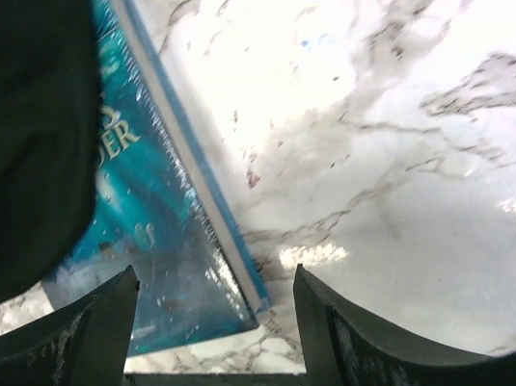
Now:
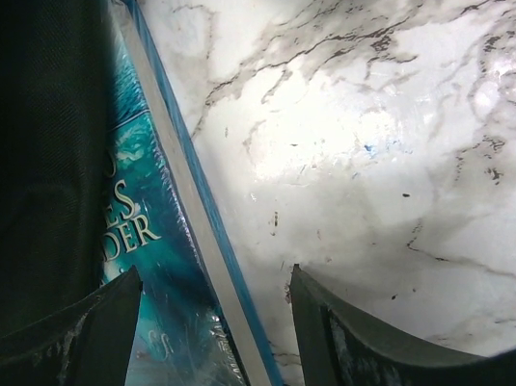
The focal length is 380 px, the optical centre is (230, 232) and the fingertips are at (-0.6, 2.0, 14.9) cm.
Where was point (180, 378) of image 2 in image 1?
[165, 261]
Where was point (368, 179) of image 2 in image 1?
[306, 69]
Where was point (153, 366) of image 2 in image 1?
[141, 256]
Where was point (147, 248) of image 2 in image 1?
[128, 151]
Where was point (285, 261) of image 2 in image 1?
[246, 151]
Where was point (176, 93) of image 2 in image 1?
[142, 16]
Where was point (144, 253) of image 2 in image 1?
[126, 156]
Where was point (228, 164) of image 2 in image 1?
[191, 72]
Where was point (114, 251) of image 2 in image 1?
[99, 161]
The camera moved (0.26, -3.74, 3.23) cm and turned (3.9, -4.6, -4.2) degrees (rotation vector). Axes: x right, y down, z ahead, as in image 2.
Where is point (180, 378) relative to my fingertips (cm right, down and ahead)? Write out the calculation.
Same point in image 1: (165, 261)
Lens distortion: small
With the camera's turn undone = (165, 261) rotated by (-3.9, 4.6, 4.2) degrees = (193, 283)
Shift in y = 283 - 378 = -95 px
Pixels from centre = 283 - 232 = 51 px
Depth = (focal length × move down - pixels from centre × move ahead) / shift = (380 × (-3.74) - 51 × 3.23) / (-95) = (-1421.2 - 164.73) / (-95) = -1585.93 / (-95) = 16.7 cm
Right of the camera = (x - centre x) × depth / focal length = (180 - 230) × 16.7 / 380 = -2.2 cm
Down from the camera = (y - centre y) × depth / focal length = (378 - 232) × 16.7 / 380 = 6.4 cm
From the fingertips = (right, down, depth) - fingertips = (-2.2, 6.4, 16.7) - (-0.6, 2.0, 14.9) = (-1.6, 4.4, 1.8) cm
Is that point where the fingertips would close? no
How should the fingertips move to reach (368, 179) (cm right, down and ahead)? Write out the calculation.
Same point in image 1: (306, 69)
Lens distortion: small
With the camera's turn undone = (306, 69) rotated by (-3.9, 4.6, 4.2) degrees = (347, 103)
Shift in y = 103 - 179 = -76 px
Pixels from centre = 103 - 232 = -129 px
Depth = (focal length × move down - pixels from centre × move ahead) / shift = (380 × (-3.74) - (-129) × 3.23) / (-76) = (-1421.2 - (-416.67)) / (-76) = -1004.53 / (-76) = 13.2 cm
Right of the camera = (x - centre x) × depth / focal length = (368 - 230) × 13.2 / 380 = 4.8 cm
Down from the camera = (y - centre y) × depth / focal length = (179 - 232) × 13.2 / 380 = -1.8 cm
From the fingertips = (right, down, depth) - fingertips = (4.8, -1.8, 13.2) - (-0.6, 2.0, 14.9) = (5.4, -3.8, -1.7) cm
Is that point where the fingertips would close? no
